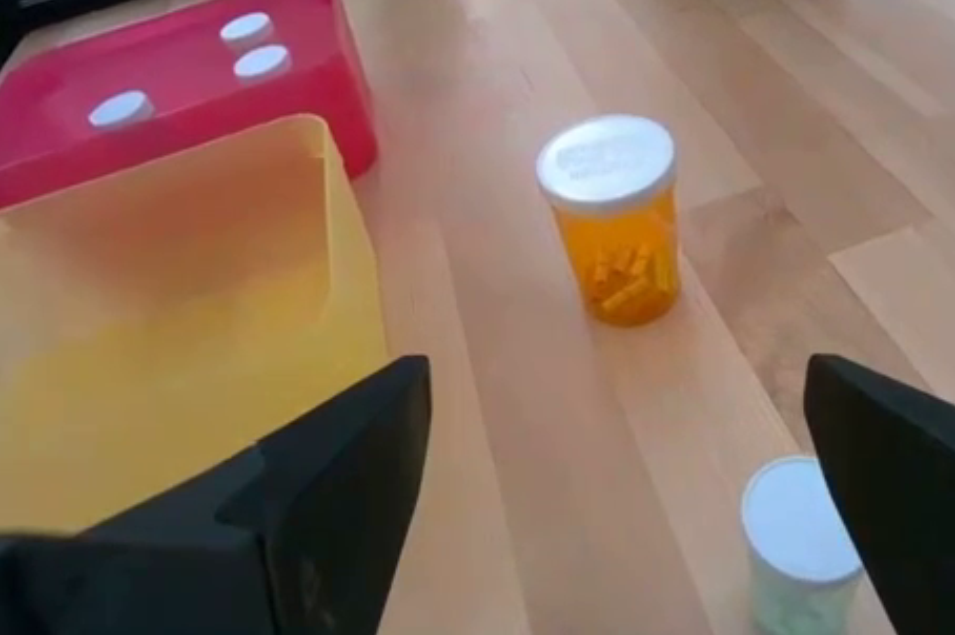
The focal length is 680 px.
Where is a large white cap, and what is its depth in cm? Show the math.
Location: (800, 539)
Edge pixels: (767, 466), (818, 583)
Span in the image = sqrt((818 - 767)^2 + (583 - 466)^2) = 128 px
True span ≈ 2.3 cm
Depth = focal length * true span / span in the image = 680 * 2.3 / 128 = 12.2 cm
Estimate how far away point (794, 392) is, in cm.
22.2
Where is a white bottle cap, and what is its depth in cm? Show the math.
Location: (266, 62)
Edge pixels: (237, 72), (289, 55)
Span in the image = sqrt((289 - 237)^2 + (72 - 55)^2) = 55 px
True span ≈ 2.6 cm
Depth = focal length * true span / span in the image = 680 * 2.6 / 55 = 32.1 cm
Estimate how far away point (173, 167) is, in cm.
27.4
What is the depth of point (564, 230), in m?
0.227
